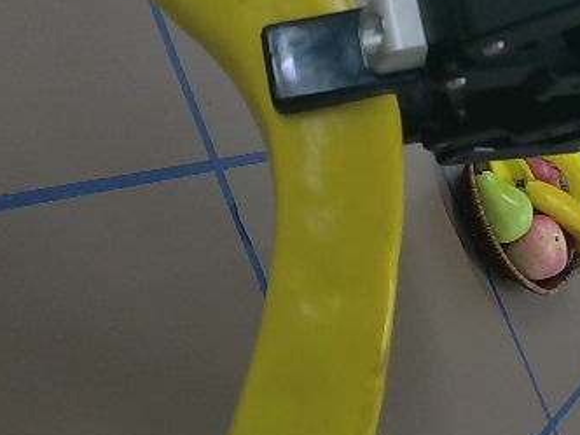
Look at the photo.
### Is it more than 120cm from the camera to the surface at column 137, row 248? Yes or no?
No.

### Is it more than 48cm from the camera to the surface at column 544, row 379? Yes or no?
Yes.

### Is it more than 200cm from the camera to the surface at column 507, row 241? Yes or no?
No.

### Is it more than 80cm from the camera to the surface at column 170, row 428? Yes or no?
No.

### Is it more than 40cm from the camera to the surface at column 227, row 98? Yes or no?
Yes.

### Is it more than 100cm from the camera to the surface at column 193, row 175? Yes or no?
No.

